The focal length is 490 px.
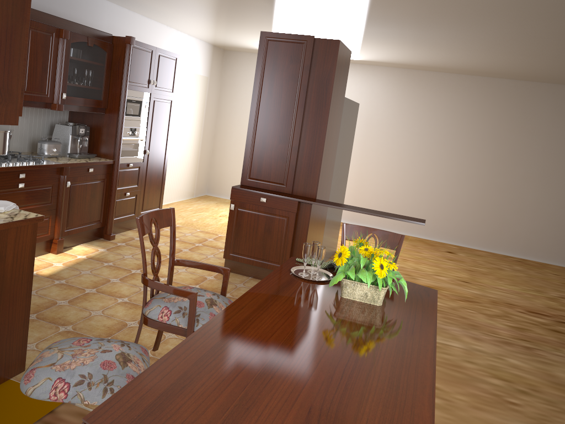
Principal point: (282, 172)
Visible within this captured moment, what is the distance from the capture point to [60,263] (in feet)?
13.4

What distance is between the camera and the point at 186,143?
7.41 meters

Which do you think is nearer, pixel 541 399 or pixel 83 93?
pixel 541 399

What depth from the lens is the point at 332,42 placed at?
419cm

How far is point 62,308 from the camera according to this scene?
10.7 ft

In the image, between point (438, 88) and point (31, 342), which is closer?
point (31, 342)

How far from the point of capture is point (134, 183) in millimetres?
5303

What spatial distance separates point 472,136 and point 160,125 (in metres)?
4.37

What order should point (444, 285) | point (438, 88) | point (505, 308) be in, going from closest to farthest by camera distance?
point (505, 308) → point (444, 285) → point (438, 88)

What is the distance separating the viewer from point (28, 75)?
3.88 metres

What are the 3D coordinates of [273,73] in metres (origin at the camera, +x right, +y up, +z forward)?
(-0.08, 0.89, 4.35)

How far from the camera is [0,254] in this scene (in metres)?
2.23

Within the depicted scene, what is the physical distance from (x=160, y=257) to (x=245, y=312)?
29.6 inches

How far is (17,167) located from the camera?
12.2 ft

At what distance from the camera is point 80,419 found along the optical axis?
2203 mm

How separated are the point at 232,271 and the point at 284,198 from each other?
875mm

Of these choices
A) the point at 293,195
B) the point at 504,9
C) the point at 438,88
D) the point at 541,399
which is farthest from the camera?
the point at 438,88

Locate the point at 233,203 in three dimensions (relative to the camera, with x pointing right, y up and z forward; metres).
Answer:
(-0.44, -0.27, 4.37)

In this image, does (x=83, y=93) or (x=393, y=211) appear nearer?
(x=83, y=93)

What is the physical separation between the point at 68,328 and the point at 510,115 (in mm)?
6187

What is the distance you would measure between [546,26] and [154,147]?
13.2 feet

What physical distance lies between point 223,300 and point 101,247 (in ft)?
9.19

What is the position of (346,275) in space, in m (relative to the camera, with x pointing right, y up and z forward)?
(0.28, -0.44, 2.11)
